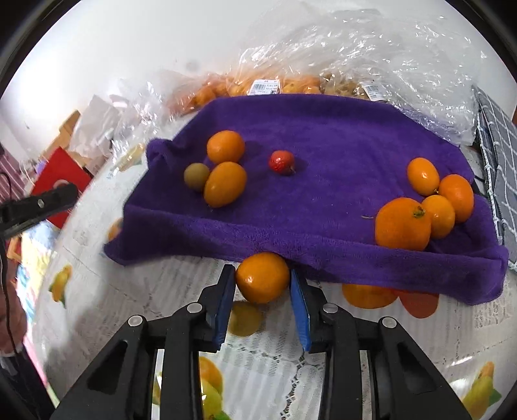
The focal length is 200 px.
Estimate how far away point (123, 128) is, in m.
0.27
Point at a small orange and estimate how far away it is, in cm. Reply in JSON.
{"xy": [262, 276], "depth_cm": 10.5}
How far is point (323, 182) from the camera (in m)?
0.17
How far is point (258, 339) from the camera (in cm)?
11.2
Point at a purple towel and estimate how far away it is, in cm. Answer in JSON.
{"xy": [354, 149], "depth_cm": 18.7}
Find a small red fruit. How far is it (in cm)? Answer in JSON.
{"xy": [282, 159], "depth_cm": 16.9}
